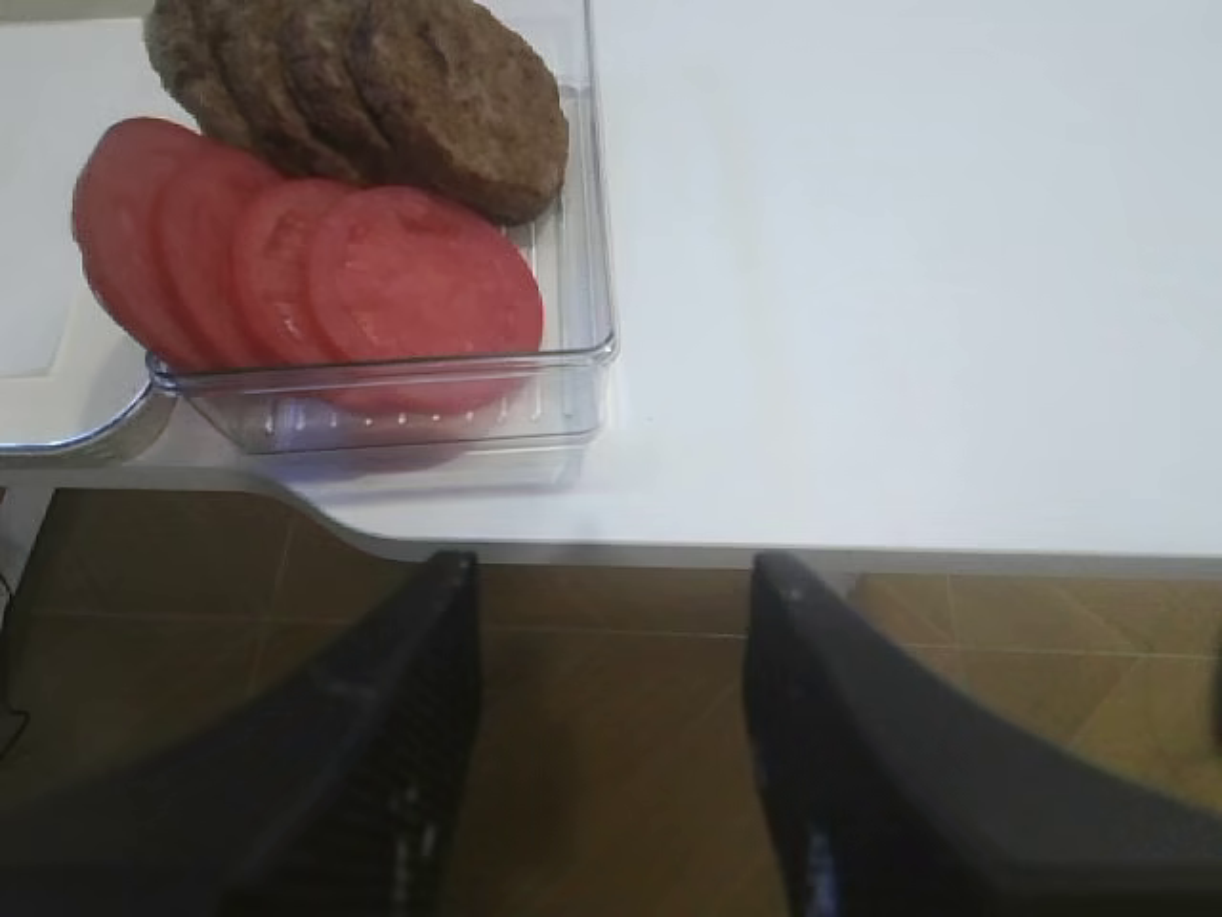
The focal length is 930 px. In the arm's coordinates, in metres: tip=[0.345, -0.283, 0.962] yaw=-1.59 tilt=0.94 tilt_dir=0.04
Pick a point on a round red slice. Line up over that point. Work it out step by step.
Round red slice: at (277, 224)
Going straight down, the gripper lands at: (657, 816)
Gap right in the image ≈ -0.111 m
Gap up in the image ≈ 0.164 m
Image right, in the arm's axes = (cos(yaw), sin(yaw)) = (cos(-1.59), sin(-1.59)) = (-0.019, -1.000)
Image up, in the arm's axes = (-sin(yaw), cos(yaw)) = (1.000, -0.019)
Move = gap right × image right + gap up × image up = -0.111 × (-0.019, -1.000) + 0.164 × (1.000, -0.019) = (0.166, 0.108) m
New position = tip + move = (0.345, -0.283) + (0.166, 0.108) = (0.511, -0.175) m
Length of the move = √(0.166² + 0.108²) = 0.198 m
Lined up to begin with (within 0.02 m)? 0.198 ≥ 0.02, so no
